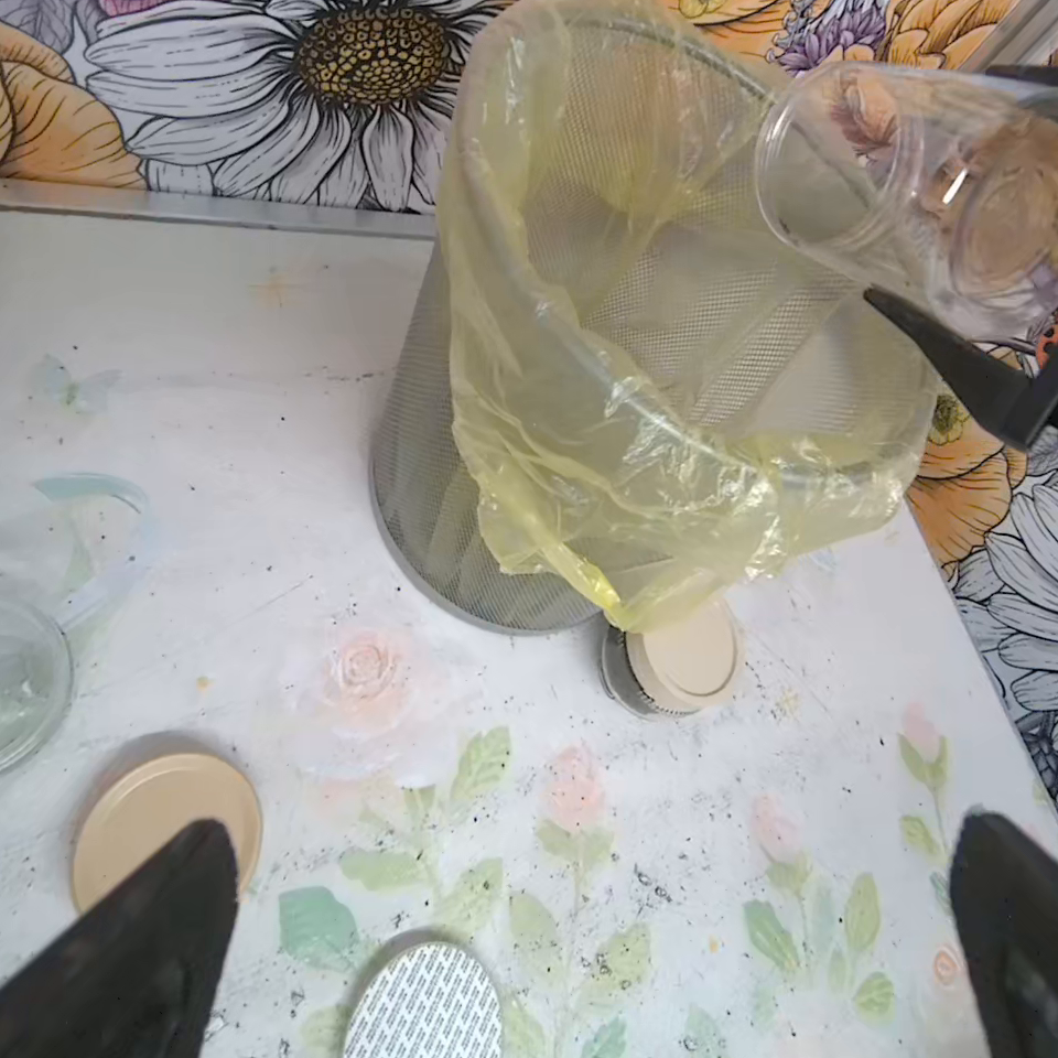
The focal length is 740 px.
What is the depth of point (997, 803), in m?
0.638
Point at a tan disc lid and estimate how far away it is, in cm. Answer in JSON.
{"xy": [682, 656], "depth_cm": 46.7}
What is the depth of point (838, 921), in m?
0.517
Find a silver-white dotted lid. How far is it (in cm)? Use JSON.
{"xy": [425, 1028], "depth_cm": 37.4}
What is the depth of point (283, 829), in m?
0.392
